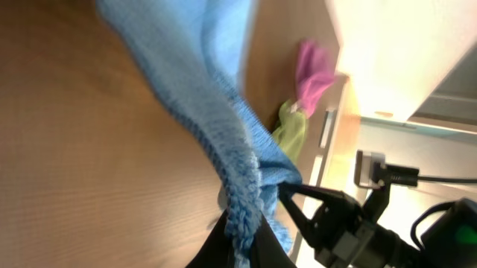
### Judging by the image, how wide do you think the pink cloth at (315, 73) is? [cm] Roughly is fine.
9 centimeters

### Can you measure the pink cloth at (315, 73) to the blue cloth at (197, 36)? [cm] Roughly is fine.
35 centimeters

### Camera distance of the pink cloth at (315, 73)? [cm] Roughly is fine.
53 centimeters

